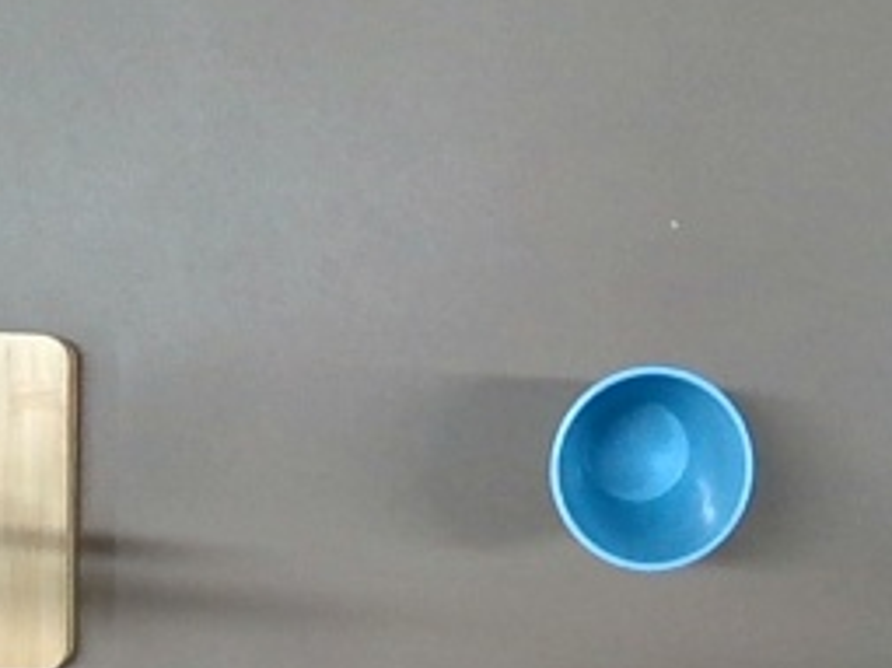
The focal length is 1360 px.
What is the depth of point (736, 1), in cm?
60.7
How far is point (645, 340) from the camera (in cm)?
62.3
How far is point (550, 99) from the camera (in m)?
0.614
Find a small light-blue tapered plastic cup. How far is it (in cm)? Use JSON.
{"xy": [655, 449], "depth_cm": 61.7}
